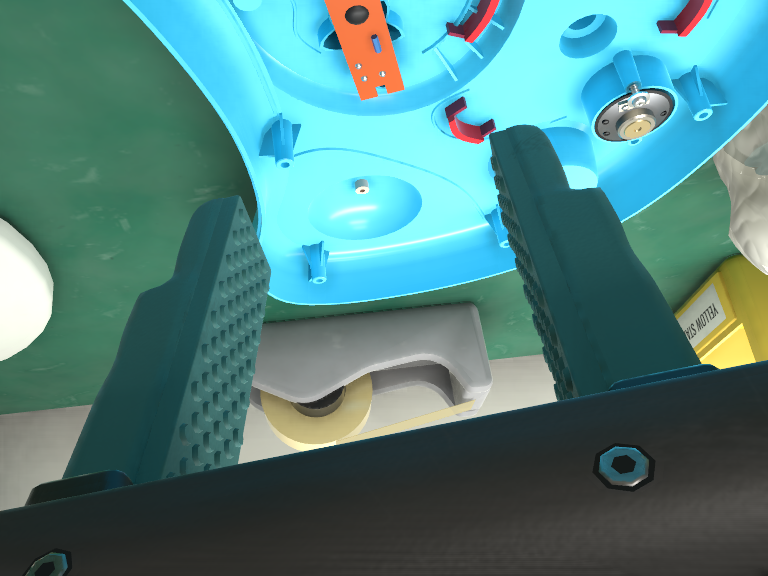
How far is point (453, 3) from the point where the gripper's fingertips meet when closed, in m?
0.11

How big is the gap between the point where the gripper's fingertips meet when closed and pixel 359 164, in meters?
0.14

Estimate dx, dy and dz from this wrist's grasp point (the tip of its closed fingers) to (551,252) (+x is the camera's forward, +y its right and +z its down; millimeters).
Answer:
(-45, 26, 12)

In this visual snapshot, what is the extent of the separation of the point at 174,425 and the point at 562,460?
56mm

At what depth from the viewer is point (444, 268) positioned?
1.106 ft

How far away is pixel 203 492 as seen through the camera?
6.8 centimetres

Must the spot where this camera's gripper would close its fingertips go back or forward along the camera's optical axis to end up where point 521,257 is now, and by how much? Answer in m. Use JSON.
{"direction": "back", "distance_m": 0.034}

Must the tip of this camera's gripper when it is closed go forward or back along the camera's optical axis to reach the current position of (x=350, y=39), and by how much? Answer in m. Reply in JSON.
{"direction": "forward", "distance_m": 0.070}

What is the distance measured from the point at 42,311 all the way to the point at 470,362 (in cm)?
22.9

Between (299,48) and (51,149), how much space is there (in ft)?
0.35

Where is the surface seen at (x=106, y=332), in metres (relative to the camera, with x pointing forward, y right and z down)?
(0.418, -0.158, 0.025)

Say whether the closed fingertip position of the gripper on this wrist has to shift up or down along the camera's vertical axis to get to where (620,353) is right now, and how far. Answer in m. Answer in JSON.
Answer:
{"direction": "down", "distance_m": 0.025}

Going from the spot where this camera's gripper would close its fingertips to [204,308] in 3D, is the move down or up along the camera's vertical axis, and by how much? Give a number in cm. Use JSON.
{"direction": "down", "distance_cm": 2.0}

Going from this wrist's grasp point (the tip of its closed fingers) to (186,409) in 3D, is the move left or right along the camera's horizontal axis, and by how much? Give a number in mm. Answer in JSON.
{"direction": "left", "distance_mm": 25}

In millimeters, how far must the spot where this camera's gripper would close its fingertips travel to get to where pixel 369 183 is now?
170

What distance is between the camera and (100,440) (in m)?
0.10

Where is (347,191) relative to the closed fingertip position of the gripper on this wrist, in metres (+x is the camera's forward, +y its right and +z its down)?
(0.170, -0.014, -0.025)

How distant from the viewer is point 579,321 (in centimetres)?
9.3

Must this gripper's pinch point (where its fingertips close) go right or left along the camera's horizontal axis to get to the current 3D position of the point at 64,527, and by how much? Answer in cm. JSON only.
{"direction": "left", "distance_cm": 2.8}

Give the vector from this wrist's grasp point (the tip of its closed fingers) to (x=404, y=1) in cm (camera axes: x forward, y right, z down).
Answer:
(7.3, 0.8, -7.1)
